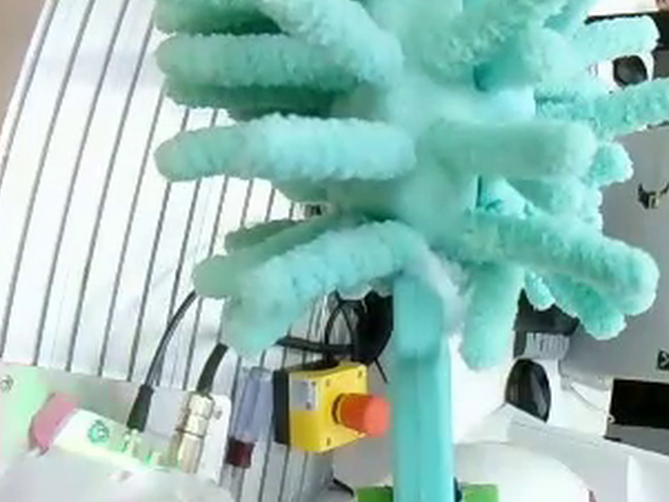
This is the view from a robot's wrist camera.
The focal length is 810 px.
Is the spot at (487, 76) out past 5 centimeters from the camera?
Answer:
Yes
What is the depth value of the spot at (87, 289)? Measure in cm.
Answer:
Approximately 57.9 centimeters
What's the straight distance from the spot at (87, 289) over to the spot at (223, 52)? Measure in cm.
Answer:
Approximately 49.3 centimeters
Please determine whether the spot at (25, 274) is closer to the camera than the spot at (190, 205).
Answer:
Yes
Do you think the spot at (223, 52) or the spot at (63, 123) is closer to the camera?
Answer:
The spot at (223, 52)
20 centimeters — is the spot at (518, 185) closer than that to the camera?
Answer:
Yes
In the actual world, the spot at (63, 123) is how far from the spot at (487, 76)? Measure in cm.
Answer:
Approximately 49.6 centimeters
